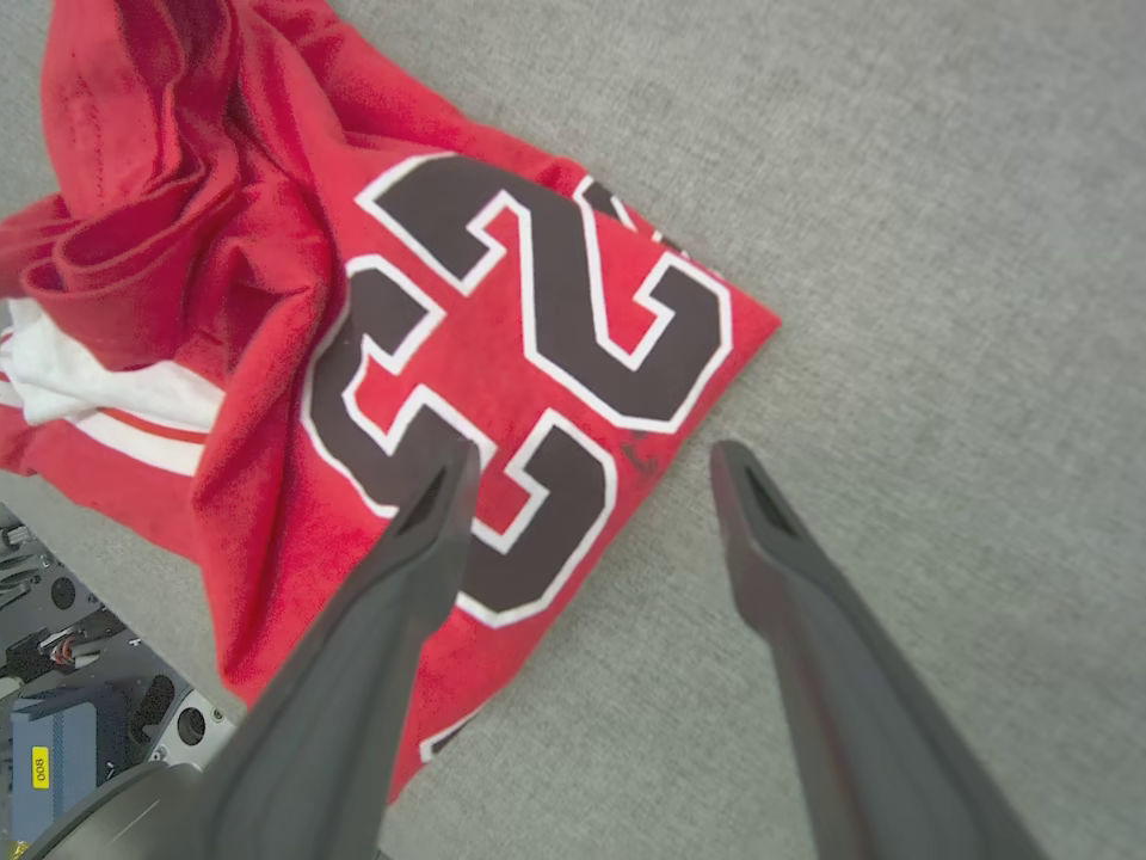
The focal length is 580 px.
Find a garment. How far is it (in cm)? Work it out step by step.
Position in the image: (322, 284)
Edge pixels: (52, 162), (589, 566)
Size in the image = sqrt((589 - 52)^2 + (566 - 162)^2) = 672 px
True size: about 15.0 cm
Depth = focal length * true size / size in the image = 580 * 15.0 / 672 = 12.9 cm
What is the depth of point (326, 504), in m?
0.130
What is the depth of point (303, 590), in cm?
13.1
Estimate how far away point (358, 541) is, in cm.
12.8
